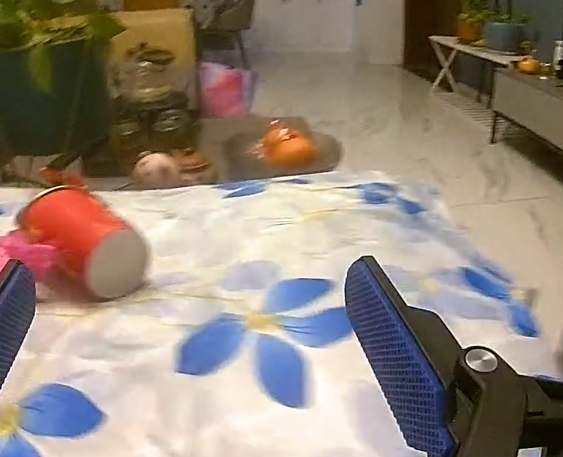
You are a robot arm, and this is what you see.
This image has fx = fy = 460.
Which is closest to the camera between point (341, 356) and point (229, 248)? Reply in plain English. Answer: The nearer one is point (341, 356).
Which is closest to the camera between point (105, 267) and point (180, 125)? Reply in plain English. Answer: The nearer one is point (105, 267).
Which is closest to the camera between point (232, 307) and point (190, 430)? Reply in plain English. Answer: The nearer one is point (190, 430).
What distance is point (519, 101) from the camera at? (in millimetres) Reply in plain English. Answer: Point (519, 101) sits about 1920 mm away.
